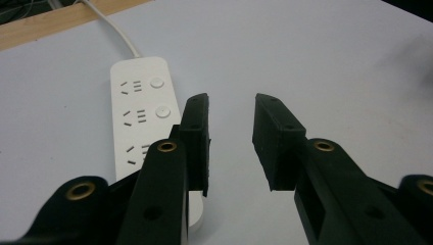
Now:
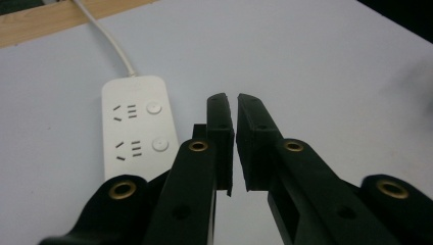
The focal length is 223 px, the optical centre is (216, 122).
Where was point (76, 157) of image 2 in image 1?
[89, 130]
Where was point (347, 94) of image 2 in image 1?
[343, 70]
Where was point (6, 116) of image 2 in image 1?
[29, 98]
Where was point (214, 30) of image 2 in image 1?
[213, 20]
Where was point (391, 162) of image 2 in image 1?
[388, 129]
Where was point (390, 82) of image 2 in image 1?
[386, 58]
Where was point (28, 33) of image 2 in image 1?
[45, 31]
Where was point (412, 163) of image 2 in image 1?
[409, 129]
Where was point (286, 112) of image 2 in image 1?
[282, 88]
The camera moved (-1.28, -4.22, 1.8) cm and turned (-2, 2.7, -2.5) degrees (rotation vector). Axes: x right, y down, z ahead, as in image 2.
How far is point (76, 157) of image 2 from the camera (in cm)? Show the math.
Same point in image 1: (89, 130)
Lens distortion: small
Without the rotation = (89, 130) rotated by (2, -2.7, 2.5) degrees = (75, 116)
Parallax in y = 116 - 157 = -41 px
Pixels from centre = 116 - 122 = -6 px
Depth = (focal length * move down - pixels from centre * move ahead) / parallax = (223 * (-4.22) - (-6) * 1.8) / (-41) = (-941.06 - (-10.8)) / (-41) = -930.26 / (-41) = 22.7 cm
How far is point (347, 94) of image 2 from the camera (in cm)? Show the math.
Same point in image 1: (343, 70)
Lens distortion: small
Without the rotation = (343, 70) rotated by (2, -2.7, 2.5) degrees = (333, 68)
Parallax in y = 68 - 94 = -26 px
Pixels from centre = 68 - 122 = -54 px
Depth = (focal length * move down - pixels from centre * move ahead) / parallax = (223 * (-4.22) - (-54) * 1.8) / (-26) = (-941.06 - (-97.2)) / (-26) = -843.86 / (-26) = 32.5 cm
